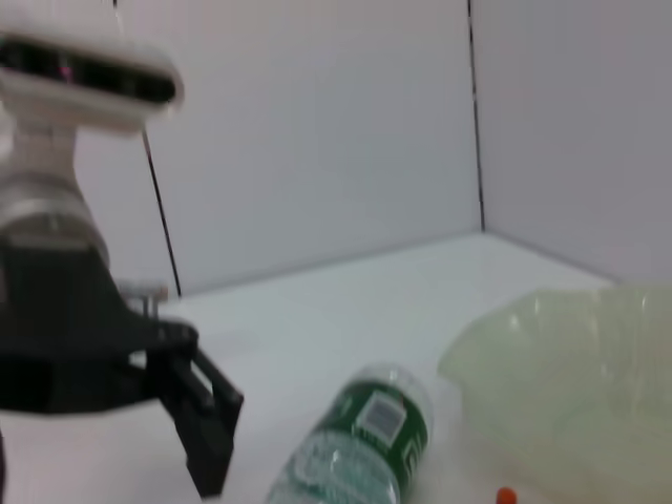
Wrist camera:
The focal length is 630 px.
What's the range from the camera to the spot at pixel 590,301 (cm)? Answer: 45.8 cm
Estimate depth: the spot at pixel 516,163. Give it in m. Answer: 0.752 m
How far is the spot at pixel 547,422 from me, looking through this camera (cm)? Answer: 40.3 cm
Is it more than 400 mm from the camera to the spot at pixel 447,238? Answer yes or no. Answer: yes
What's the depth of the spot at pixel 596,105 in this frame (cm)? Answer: 60.1 cm
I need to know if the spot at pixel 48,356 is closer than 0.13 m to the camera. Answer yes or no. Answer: no
